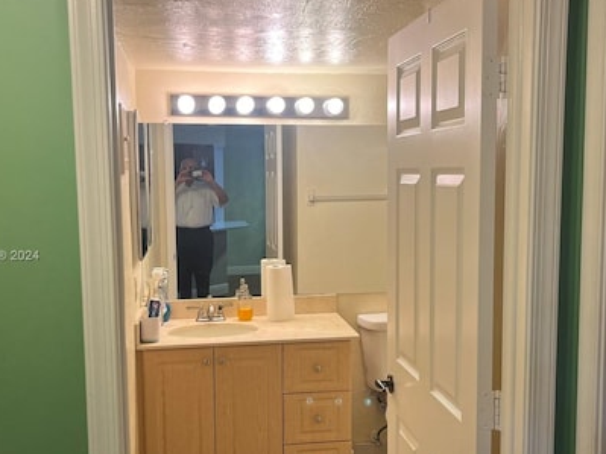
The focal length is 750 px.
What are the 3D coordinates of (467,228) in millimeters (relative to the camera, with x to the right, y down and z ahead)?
(373, 4, 1688)

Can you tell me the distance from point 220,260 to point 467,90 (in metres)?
2.42

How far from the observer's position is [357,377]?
4098 millimetres

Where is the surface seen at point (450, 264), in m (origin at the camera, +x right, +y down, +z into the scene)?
(0.36, 0.09, 1.80)

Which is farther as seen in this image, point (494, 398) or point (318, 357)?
point (318, 357)

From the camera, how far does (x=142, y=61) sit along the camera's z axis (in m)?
3.59

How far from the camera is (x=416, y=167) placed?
2048 millimetres

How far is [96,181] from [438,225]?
2.87ft

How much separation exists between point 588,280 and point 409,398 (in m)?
0.83

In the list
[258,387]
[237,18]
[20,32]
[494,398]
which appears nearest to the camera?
[20,32]

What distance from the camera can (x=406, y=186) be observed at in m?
2.14

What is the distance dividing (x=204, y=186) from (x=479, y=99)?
2443mm

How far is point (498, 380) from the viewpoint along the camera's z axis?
5.52 feet

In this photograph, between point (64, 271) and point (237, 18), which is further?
point (237, 18)

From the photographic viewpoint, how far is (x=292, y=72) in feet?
12.9

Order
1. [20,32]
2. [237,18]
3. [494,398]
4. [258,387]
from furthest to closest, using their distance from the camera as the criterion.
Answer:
[258,387]
[237,18]
[494,398]
[20,32]

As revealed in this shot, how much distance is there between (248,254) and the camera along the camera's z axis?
3.93m

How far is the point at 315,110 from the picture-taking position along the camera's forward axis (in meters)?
3.98

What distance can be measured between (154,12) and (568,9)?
1440 millimetres

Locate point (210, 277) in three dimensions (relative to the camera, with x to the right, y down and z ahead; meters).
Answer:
(-0.48, 0.26, 3.90)

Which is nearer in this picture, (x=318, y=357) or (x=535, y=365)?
(x=535, y=365)

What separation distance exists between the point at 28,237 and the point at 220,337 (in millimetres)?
2186

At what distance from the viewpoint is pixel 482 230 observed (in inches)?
63.5
